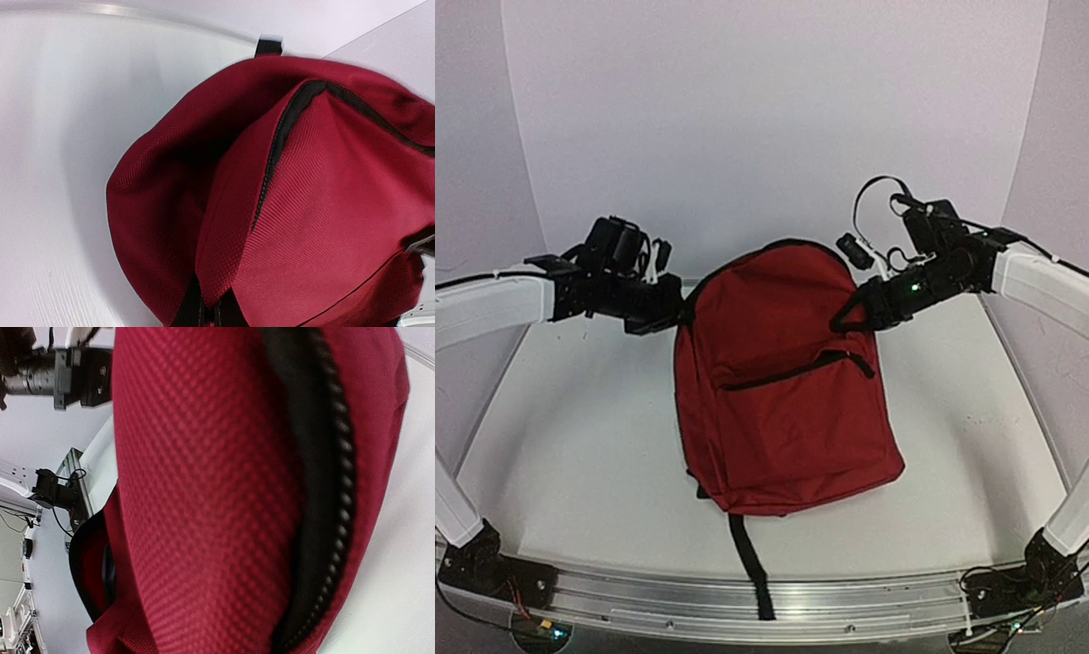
* **wrist-cam fingertip alignment to the bag at pixel (x=305, y=205):** right 5.6 cm / up 0.8 cm
* **the bag at pixel (x=305, y=205) distance from viewpoint:** 12.8 cm
